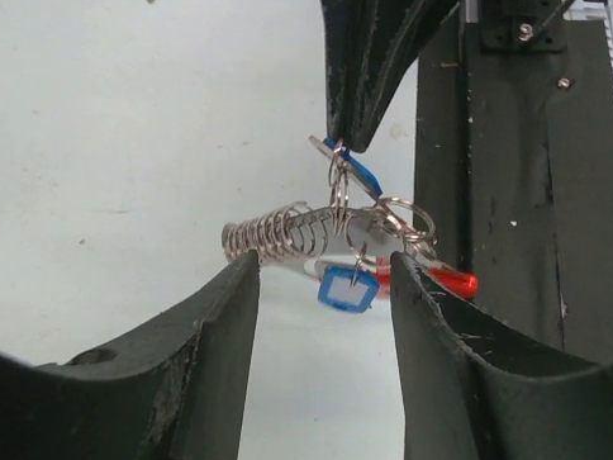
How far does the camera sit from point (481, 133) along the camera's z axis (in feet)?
1.237

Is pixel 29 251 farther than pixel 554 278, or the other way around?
pixel 29 251

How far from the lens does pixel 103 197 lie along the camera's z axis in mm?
392

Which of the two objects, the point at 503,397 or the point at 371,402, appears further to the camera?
the point at 371,402

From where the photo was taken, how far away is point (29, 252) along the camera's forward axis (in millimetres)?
382

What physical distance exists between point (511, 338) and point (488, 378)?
1.11 inches

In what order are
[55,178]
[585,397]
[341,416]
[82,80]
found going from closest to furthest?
[585,397] < [341,416] < [55,178] < [82,80]

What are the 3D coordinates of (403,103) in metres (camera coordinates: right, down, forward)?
(0.079, -0.103, 0.395)

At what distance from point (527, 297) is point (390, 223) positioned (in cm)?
21.2

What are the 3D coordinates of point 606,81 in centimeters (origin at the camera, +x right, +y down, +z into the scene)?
(24.2, -12.0, 38.1)

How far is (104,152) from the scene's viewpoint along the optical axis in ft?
1.329

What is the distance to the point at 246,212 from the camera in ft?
1.233

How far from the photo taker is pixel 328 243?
0.598ft

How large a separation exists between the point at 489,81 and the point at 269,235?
27.4cm

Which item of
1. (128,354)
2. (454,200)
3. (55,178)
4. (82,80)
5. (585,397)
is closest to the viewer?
(585,397)

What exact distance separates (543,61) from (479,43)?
5.5 centimetres

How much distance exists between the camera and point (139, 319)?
0.357 m

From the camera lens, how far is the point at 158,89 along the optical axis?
42.1 cm

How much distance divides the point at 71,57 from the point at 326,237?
37.4 centimetres

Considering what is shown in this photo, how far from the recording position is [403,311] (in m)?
0.124

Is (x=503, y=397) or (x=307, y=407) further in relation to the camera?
(x=307, y=407)

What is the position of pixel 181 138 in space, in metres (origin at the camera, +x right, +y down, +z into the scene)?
(-0.101, -0.074, 0.403)

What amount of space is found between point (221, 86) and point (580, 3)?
1.056ft
